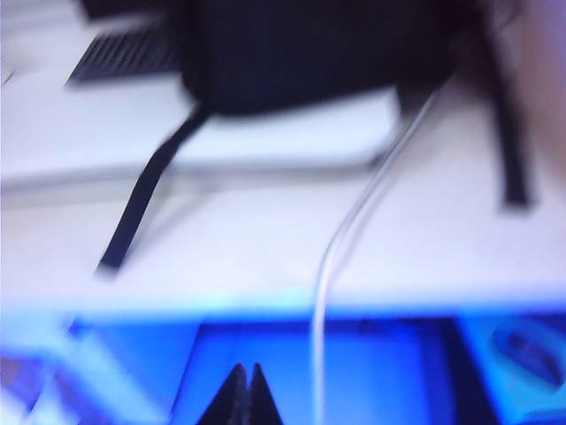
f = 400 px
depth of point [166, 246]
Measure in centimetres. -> 39.9 centimetres.
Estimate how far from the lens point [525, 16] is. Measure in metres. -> 0.431 metres.
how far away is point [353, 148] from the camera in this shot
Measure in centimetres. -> 38.4 centimetres.
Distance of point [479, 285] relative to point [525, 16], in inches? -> 12.5 inches.
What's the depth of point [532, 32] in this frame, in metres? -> 0.419 metres.
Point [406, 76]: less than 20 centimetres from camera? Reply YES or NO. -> NO.
